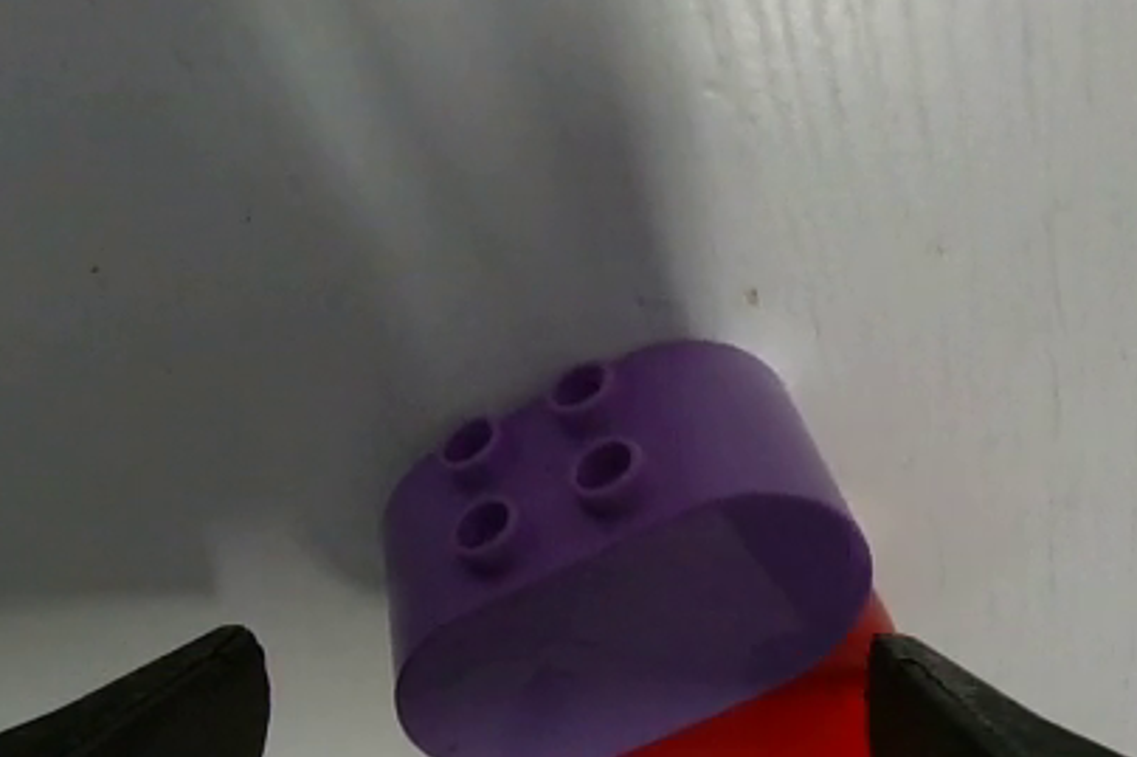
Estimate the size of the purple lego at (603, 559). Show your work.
Physical span: about 5.6 cm
Opposite edges: (396, 654), (821, 460)
Span in the image = sqrt((821 - 396)^2 + (654 - 460)^2) = 467 px
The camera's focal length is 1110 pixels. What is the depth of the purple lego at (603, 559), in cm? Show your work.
Depth = focal length * physical span / span in the image = 1110 * 5.6 / 467 = 13.3 cm
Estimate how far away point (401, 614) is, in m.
0.138
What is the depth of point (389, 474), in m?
0.154
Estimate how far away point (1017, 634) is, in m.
0.208
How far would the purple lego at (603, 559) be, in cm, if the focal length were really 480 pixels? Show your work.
Depth = focal length * physical span / span in the image = 480 * 5.6 / 467 = 5.8 cm
